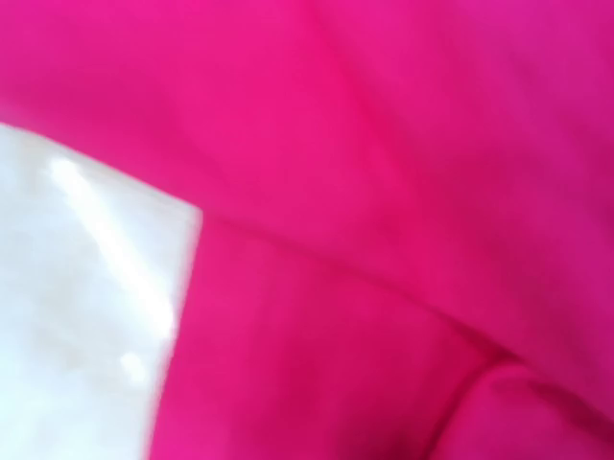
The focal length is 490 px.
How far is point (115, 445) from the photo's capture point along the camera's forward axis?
12.7 cm

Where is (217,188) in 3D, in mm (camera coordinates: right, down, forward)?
(-22, -11, 126)

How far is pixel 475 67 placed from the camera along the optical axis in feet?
0.405

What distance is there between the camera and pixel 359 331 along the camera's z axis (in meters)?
0.120

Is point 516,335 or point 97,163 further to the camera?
point 97,163

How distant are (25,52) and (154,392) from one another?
111 mm

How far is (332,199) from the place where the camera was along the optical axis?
12.1 centimetres

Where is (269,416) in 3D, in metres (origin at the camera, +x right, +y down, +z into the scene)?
(-0.009, 0.048, 0.122)

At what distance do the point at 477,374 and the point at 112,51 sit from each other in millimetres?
134

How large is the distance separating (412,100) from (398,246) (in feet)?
0.126

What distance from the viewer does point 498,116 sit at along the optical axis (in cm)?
12.2

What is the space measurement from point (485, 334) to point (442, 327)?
0.011 meters

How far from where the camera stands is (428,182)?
123 mm

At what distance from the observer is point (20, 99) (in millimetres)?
136

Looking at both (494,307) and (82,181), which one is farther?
(82,181)

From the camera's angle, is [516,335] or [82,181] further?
[82,181]

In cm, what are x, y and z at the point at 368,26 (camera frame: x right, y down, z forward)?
(1.8, -5.5, 12.5)

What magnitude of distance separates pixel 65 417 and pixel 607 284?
155mm

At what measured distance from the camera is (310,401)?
0.395 feet

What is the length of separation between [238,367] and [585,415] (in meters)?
0.092

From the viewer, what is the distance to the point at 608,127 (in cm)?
11.8
